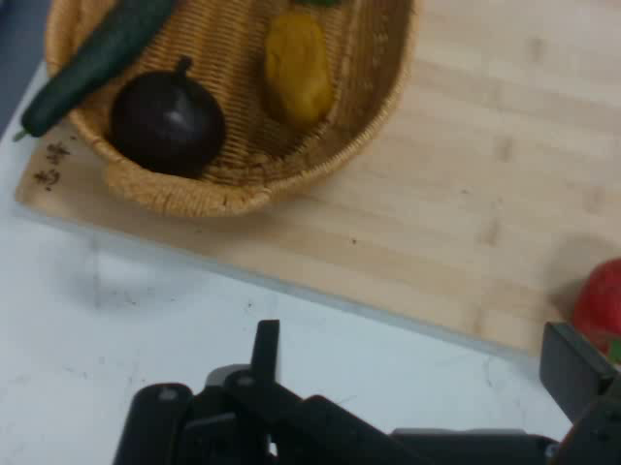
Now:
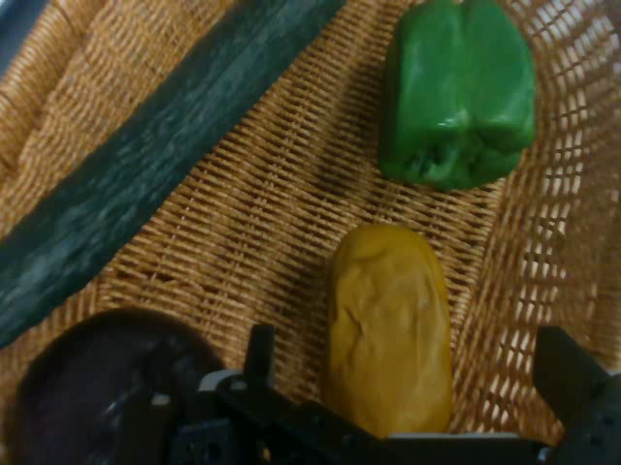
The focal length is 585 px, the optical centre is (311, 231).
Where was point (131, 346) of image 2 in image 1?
[163, 77]
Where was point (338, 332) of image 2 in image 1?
[268, 64]
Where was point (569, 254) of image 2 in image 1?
[393, 20]
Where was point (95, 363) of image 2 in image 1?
[147, 85]
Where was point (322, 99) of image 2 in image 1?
out of view
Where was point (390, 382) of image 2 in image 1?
[297, 79]
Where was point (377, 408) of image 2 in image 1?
[292, 92]
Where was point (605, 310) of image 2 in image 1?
[403, 31]
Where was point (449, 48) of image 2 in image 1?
out of view
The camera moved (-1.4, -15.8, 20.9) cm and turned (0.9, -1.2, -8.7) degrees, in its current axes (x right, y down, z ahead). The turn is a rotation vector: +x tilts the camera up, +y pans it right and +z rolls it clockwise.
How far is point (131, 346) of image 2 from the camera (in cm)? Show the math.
Match in image 1: (163, 77)
Lens distortion: small
Without the rotation = (163, 77) rotated by (-0.9, 1.2, 8.7) degrees = (201, 68)
Parallax in y = 68 - 346 = -278 px
Pixels from centre = 68 - 231 = -163 px
Depth = (focal length * move down - pixels from centre * move ahead) / parallax = (585 * (-15.8) - (-163) * 20.9) / (-278) = (-9243 - (-3406.7)) / (-278) = -5836.3 / (-278) = 21.0 cm
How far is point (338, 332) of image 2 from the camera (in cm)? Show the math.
Match in image 1: (268, 64)
Lens distortion: small
Without the rotation = (268, 64) rotated by (-0.9, 1.2, 8.7) degrees = (305, 70)
Parallax in y = 70 - 332 = -262 px
Pixels from centre = 70 - 231 = -161 px
Depth = (focal length * move down - pixels from centre * move ahead) / parallax = (585 * (-15.8) - (-161) * 20.9) / (-262) = (-9243 - (-3364.9)) / (-262) = -5878.1 / (-262) = 22.4 cm
